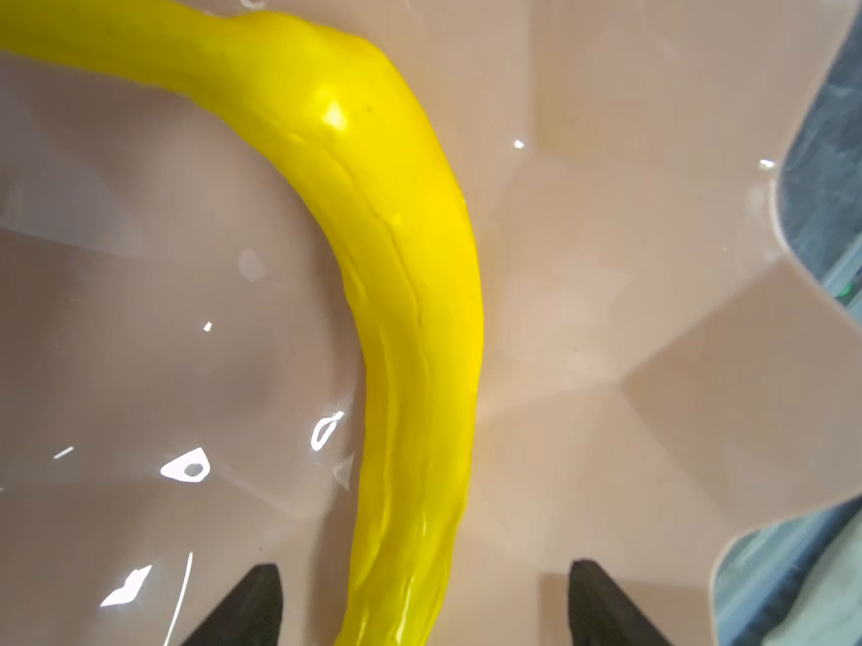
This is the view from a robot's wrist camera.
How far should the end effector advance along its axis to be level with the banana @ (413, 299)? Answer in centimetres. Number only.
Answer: 2.4
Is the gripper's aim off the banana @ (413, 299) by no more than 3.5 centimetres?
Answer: No.
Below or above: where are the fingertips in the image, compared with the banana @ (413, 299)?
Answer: Below.
